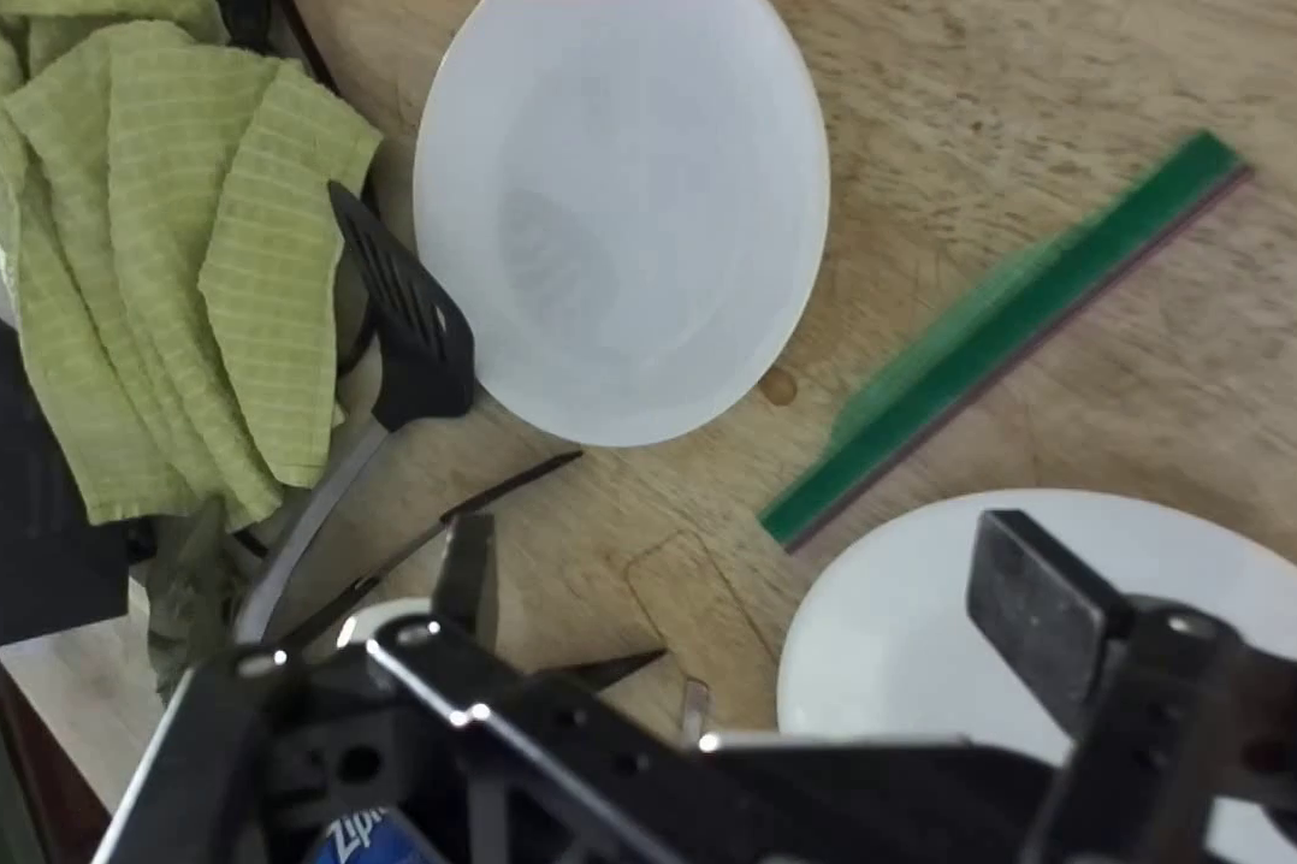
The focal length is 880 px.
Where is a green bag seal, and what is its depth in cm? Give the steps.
Location: (1002, 344)
Opposite edges: (963, 296), (1018, 362)
Size in pixels = √((1018 − 963)² + (362 − 296)²) = 86 px
True size ≈ 2.4 cm
Depth = focal length × true size ÷ size in pixels = 880 × 2.4 ÷ 86 = 24.6 cm
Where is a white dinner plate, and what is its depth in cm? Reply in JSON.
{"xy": [899, 627], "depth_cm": 27.7}
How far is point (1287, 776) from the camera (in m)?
0.113
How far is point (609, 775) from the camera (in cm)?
8.3
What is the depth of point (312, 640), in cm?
47.3
